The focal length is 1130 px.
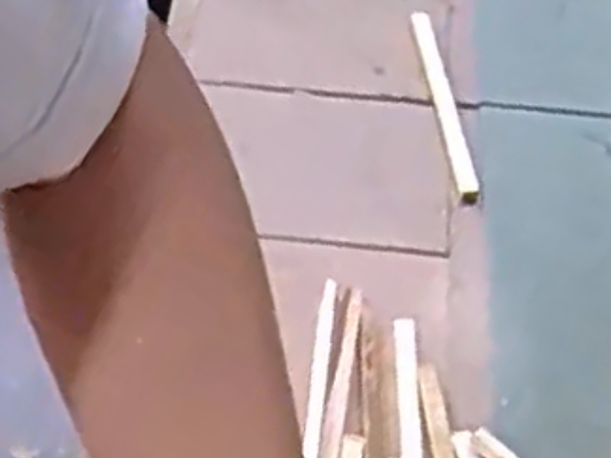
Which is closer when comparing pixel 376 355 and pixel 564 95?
pixel 376 355

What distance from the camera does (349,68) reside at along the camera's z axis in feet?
3.095

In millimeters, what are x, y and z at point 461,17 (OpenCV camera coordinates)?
(135, -183, 991)

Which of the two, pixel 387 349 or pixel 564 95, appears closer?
pixel 387 349

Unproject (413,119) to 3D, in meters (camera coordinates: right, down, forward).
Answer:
(0.087, -0.087, 0.905)

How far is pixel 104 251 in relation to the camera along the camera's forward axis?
1.214ft

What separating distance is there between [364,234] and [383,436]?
0.171m

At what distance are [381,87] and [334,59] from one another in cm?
5.1

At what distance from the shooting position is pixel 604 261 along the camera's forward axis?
81.7cm

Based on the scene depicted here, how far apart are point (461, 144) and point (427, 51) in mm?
114

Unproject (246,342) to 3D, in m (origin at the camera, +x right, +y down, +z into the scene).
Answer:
(-0.019, 0.037, 0.367)

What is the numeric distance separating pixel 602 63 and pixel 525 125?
0.114 metres

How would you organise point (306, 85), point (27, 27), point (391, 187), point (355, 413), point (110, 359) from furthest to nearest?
point (306, 85)
point (391, 187)
point (355, 413)
point (110, 359)
point (27, 27)

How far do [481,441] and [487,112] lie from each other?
0.314 metres

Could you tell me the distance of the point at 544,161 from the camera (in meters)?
0.878

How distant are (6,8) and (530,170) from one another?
0.612m

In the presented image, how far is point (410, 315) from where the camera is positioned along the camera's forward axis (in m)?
0.766

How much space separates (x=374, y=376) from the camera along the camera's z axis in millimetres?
727

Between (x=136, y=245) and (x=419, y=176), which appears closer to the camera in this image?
(x=136, y=245)

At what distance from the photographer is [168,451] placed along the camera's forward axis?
0.353 meters

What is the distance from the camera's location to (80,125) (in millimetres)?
359

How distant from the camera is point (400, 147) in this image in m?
0.881

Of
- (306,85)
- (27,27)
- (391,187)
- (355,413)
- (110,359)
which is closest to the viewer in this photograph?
(27,27)
